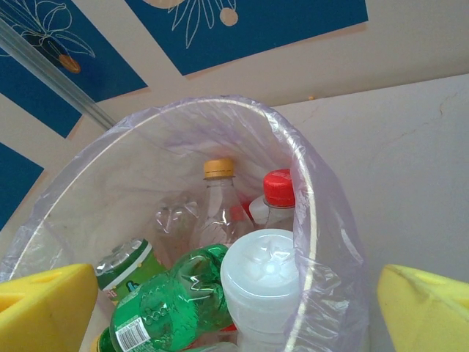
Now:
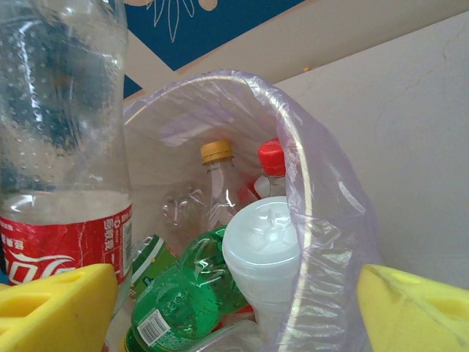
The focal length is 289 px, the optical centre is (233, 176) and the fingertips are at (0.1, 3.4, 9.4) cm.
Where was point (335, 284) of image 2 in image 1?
[330, 329]
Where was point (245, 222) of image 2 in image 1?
[245, 249]
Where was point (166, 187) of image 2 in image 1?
[162, 193]
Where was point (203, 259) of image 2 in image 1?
[195, 275]
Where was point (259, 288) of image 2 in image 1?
[252, 317]
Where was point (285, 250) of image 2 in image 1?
[281, 286]
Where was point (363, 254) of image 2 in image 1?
[357, 303]
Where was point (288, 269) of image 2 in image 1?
[283, 305]
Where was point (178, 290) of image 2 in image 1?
[164, 302]
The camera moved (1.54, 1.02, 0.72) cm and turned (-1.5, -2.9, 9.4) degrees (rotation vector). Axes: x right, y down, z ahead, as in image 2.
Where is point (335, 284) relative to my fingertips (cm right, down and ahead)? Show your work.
In image 1: (330, 329)
Lens distortion: small
Corrected for the turn = (330, 329) rotated by (1.5, 2.9, -9.4) degrees = (369, 303)
Disparity in x = 369 - 335 = 34 px
Pixels from centre = 369 - 233 = 136 px
Depth = (focal length · move right - pixels from centre · move ahead) / disparity = (289 · 1.54 - 136 · 0.72) / 34 = (445.06 - 97.92) / 34 = 347.14 / 34 = 10.2 cm
Right of the camera = (x - centre x) · depth / focal length = (335 - 233) · 10.2 / 289 = 3.6 cm
Down from the camera = (y - centre y) · depth / focal length = (284 - 176) · 10.2 / 289 = 3.8 cm
Offset = (right, down, depth) - fingertips = (3.6, 3.8, 10.2) - (0.1, 3.4, 9.4) = (3.5, 0.4, 0.8) cm
Between the fingers? maybe
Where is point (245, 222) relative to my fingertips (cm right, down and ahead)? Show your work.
In image 1: (245, 249)
Lens distortion: small
Corrected for the turn = (245, 249) rotated by (1.5, 2.9, -9.4) degrees = (271, 237)
Disparity in x = 271 - 245 = 26 px
Pixels from centre = 271 - 233 = 38 px
Depth = (focal length · move right - pixels from centre · move ahead) / disparity = (289 · 1.54 - 38 · 0.72) / 26 = (445.06 - 27.36) / 26 = 417.7 / 26 = 16.1 cm
Right of the camera = (x - centre x) · depth / focal length = (245 - 233) · 16.1 / 289 = 0.7 cm
Down from the camera = (y - centre y) · depth / focal length = (222 - 176) · 16.1 / 289 = 2.6 cm
Offset = (right, down, depth) - fingertips = (0.7, 2.6, 16.1) - (0.1, 3.4, 9.4) = (0.6, -0.8, 6.7) cm
Between the fingers? no
